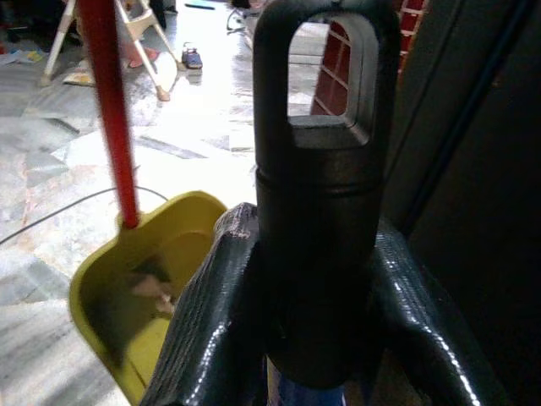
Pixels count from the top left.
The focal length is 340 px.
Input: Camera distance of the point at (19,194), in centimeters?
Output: The camera is 119.0 centimeters from the point at (19,194).
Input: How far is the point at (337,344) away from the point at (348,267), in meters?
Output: Just about 0.019 meters.
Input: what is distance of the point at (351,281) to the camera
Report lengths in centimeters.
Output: About 6.4 centimeters from the camera.
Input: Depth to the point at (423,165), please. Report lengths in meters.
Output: About 0.491 meters from the camera.
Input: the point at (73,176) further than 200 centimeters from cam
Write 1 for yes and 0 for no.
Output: 0
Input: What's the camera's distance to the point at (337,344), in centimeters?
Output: About 7.0 centimeters from the camera.
